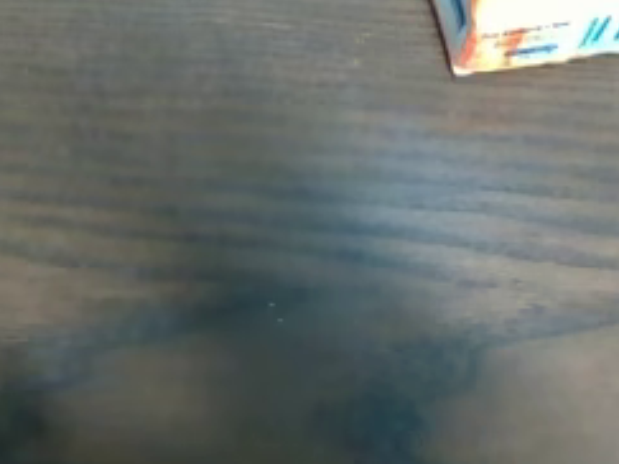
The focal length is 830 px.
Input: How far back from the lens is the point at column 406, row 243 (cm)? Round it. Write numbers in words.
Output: twenty-one centimetres
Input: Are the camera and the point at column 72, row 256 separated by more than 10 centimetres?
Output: yes
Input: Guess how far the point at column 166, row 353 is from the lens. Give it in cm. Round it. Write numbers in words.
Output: nineteen centimetres
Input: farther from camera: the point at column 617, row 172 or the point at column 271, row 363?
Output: the point at column 617, row 172
